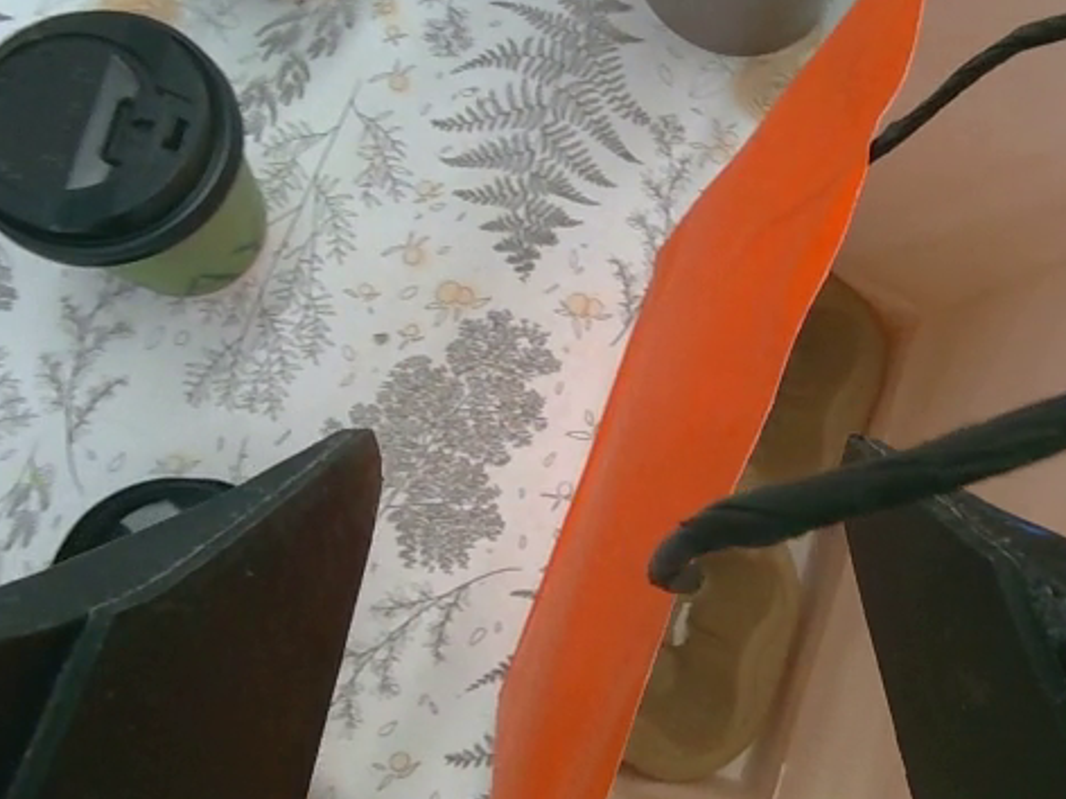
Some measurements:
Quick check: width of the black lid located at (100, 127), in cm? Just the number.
8.7

